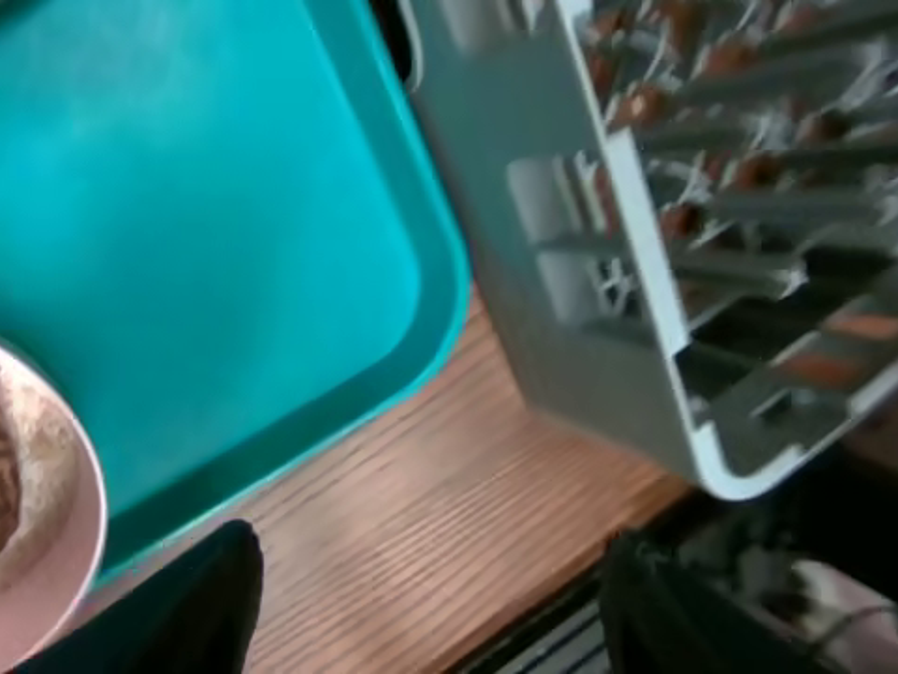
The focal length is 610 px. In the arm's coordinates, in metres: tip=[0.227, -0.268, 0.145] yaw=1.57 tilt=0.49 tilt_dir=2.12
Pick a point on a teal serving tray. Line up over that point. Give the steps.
Teal serving tray: at (139, 188)
Spot straight below the gripper: (265, 353)
Gap right in the picture ~ -0.039 m
Gap up in the picture ~ 0.059 m
Picture right, in the arm's axes = (cos(yaw), sin(yaw)) = (cos(1.57), sin(1.57)) = (0.001, 1.000)
Picture up, in the arm's axes = (-sin(yaw), cos(yaw)) = (-1.000, 0.001)
Move = gap right * picture right + gap up * picture up = -0.039 * (0.001, 1.000) + 0.059 * (-1.000, 0.001) = (-0.059, -0.039) m
Target = tip + move = (0.227, -0.268) + (-0.059, -0.039) = (0.168, -0.307) m
Distance to move = sqrt((-0.059)**2 + (-0.039)**2) = 0.071 m
Lined up before moving (within 0.02 m)? 0.071 >= 0.02, so no
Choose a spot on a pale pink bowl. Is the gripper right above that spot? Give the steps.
Pale pink bowl: at (6, 630)
Spot straight below the gripper: (265, 353)
Gap right in the picture ~ -0.086 m
Gap up in the picture ~ -0.074 m
Picture right, in the arm's axes = (cos(yaw), sin(yaw)) = (cos(1.57), sin(1.57)) = (0.001, 1.000)
Picture up, in the arm's axes = (-sin(yaw), cos(yaw)) = (-1.000, 0.001)
Move = gap right * picture right + gap up * picture up = -0.086 * (0.001, 1.000) + (-0.074) * (-1.000, 0.001) = (0.074, -0.086) m
Target = tip + move = (0.227, -0.268) + (0.074, -0.086) = (0.301, -0.354) m
Distance to move = sqrt(0.074**2 + (-0.086)**2) = 0.113 m
Lined up (within 0.02 m)? 0.113 >= 0.02, so no
